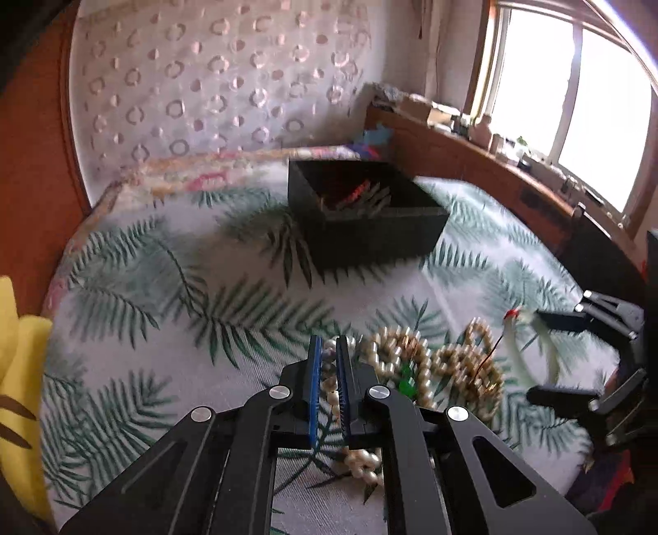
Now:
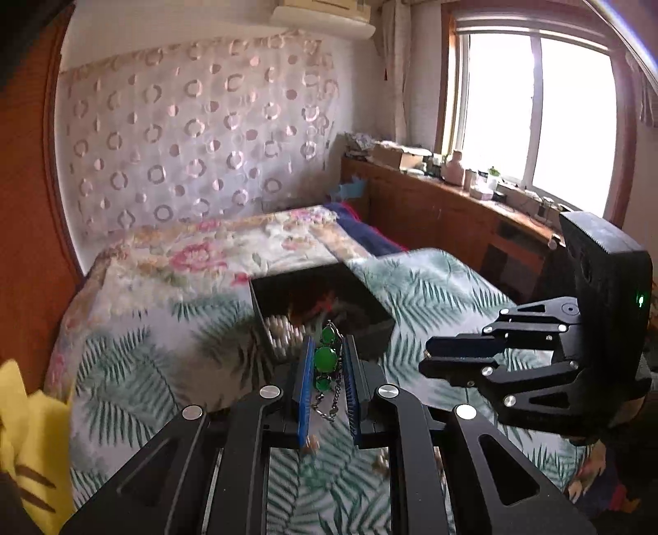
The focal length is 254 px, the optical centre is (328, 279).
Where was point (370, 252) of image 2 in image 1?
hidden
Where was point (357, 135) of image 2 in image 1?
[385, 86]
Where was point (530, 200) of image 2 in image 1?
[555, 176]
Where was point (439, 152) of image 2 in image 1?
[468, 114]
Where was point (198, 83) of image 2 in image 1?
[225, 22]
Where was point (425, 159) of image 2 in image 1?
[453, 118]
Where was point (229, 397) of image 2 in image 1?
[255, 276]
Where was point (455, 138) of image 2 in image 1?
[485, 103]
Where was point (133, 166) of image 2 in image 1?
[150, 101]
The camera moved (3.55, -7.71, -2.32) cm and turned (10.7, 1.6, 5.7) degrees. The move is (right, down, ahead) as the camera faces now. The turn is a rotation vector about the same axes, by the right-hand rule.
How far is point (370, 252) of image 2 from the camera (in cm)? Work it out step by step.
Same point in image 1: hidden, so can't triangulate
Depth ≈ 111.5 cm
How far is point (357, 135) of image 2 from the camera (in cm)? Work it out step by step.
Same point in image 1: (385, 86)
Lens distortion: too large to triangulate
Depth ≈ 200.4 cm
